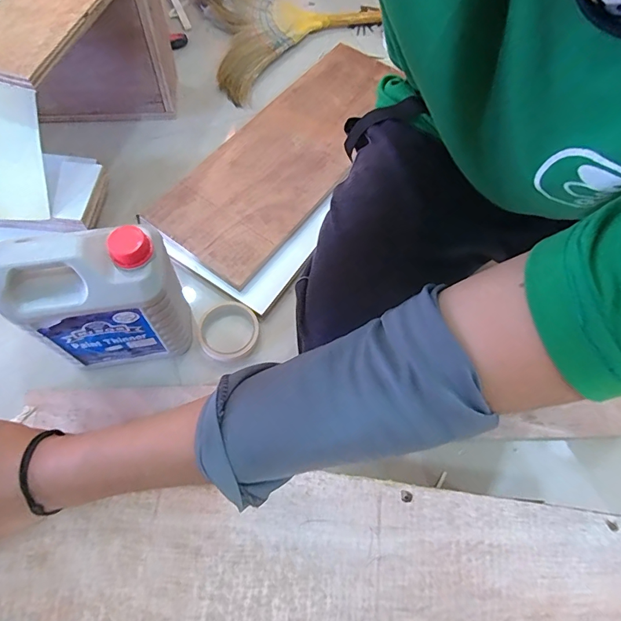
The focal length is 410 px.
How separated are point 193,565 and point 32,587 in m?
0.107

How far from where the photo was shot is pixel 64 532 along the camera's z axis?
0.288 meters

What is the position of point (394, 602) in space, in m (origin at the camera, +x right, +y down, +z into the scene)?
(0.056, 0.198, 0.291)

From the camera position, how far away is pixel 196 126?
0.806 m

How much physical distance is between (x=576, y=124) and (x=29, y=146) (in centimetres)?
69.7

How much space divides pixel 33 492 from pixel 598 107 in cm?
38.9

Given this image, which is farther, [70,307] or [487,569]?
[70,307]

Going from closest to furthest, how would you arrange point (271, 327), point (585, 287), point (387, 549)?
point (585, 287) → point (387, 549) → point (271, 327)

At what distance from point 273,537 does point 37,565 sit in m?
0.163

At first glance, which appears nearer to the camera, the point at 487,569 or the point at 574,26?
the point at 574,26

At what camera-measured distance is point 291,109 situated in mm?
800

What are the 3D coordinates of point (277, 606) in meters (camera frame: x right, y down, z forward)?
(-0.023, 0.198, 0.282)

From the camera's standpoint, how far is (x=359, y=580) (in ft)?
0.965

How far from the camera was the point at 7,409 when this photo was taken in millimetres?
566

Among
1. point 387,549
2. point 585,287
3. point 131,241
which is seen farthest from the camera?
point 131,241

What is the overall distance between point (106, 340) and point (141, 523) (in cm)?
27.6

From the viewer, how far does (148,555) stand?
288 millimetres

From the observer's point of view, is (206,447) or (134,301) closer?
(206,447)

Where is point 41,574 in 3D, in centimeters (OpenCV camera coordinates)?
(-18.5, 18.0, 27.7)

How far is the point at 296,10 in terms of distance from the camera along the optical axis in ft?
3.176

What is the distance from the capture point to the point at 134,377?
58.4cm

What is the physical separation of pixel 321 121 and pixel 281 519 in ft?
2.368

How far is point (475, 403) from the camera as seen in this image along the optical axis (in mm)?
182
